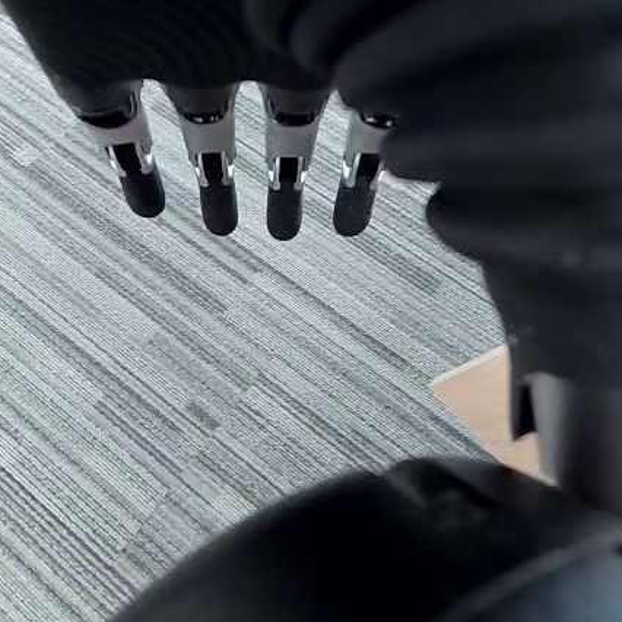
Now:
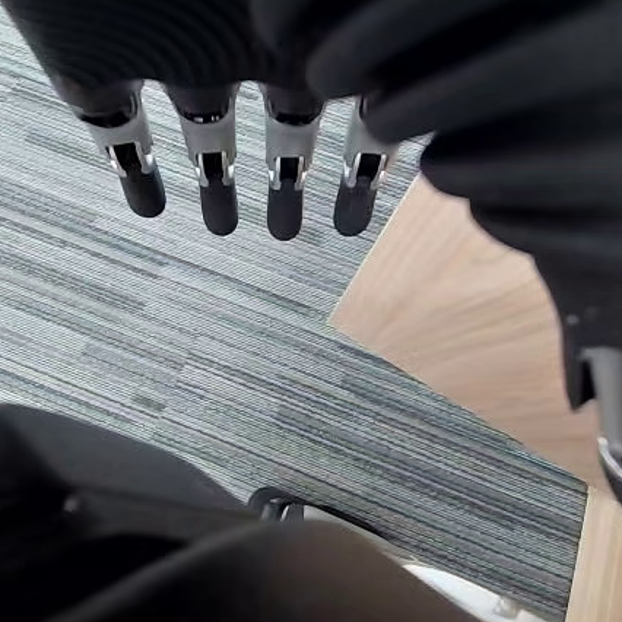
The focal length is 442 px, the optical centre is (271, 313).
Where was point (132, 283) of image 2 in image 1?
[218, 282]
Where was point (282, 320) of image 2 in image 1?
[371, 367]
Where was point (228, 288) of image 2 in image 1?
[318, 314]
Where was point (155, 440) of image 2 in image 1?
[199, 459]
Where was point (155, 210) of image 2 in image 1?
on the gripper
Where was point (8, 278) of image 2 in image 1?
[96, 242]
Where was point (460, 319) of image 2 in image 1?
out of view
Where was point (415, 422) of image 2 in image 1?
hidden
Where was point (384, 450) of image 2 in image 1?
hidden
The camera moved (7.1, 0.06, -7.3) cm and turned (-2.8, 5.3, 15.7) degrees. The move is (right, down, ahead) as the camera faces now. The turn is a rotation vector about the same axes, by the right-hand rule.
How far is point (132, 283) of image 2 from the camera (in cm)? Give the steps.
Same point in image 1: (218, 282)
Lens distortion: small
Corrected for the turn = (218, 282) rotated by (2.8, -5.3, -15.7) degrees = (167, 281)
Shift in x = 167 - 132 = 35 px
Pixels from centre = 167 - 271 = -104 px
Depth = (focal length * move right - pixels from centre * move ahead) / shift = (442 * 7.1 - (-104) * (-7.3)) / 35 = (3138.2 - 759.2) / 35 = 2379 / 35 = 68.0 cm
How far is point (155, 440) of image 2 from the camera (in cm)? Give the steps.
Same point in image 1: (199, 459)
Lens distortion: small
Corrected for the turn = (199, 459) rotated by (2.8, -5.3, -15.7) degrees = (198, 457)
Shift in x = 198 - 155 = 43 px
Pixels from centre = 198 - 271 = -73 px
Depth = (focal length * move right - pixels from centre * move ahead) / shift = (442 * 7.1 - (-73) * (-7.3)) / 43 = (3138.2 - 532.9) / 43 = 2605.3 / 43 = 60.6 cm
